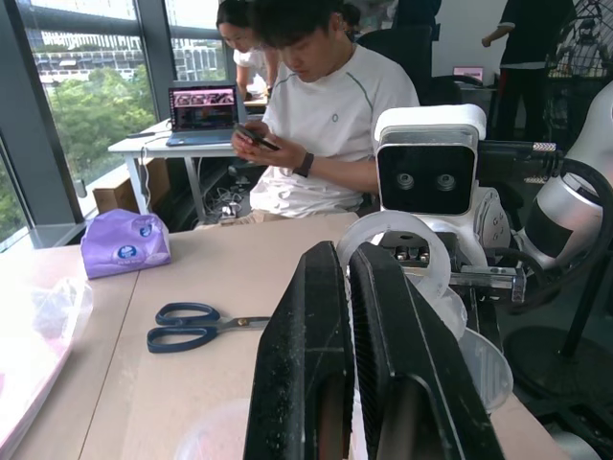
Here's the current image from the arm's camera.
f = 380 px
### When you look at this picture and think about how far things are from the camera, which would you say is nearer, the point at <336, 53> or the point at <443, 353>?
point at <443, 353>

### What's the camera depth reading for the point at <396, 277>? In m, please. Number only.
0.076

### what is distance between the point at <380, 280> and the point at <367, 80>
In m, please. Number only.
0.882

